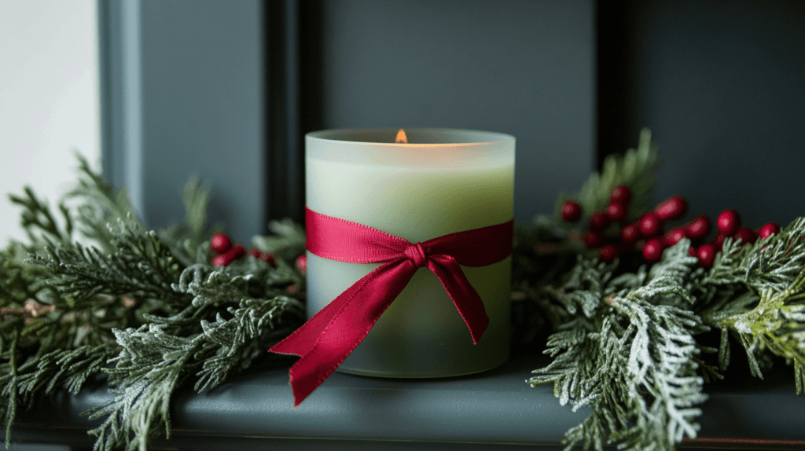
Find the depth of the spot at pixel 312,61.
48.1 centimetres

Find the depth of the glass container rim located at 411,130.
40.3 centimetres

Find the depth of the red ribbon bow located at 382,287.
33.7 centimetres

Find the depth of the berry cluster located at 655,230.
40.6 centimetres

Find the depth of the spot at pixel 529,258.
43.8 centimetres

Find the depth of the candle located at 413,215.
34.2 centimetres

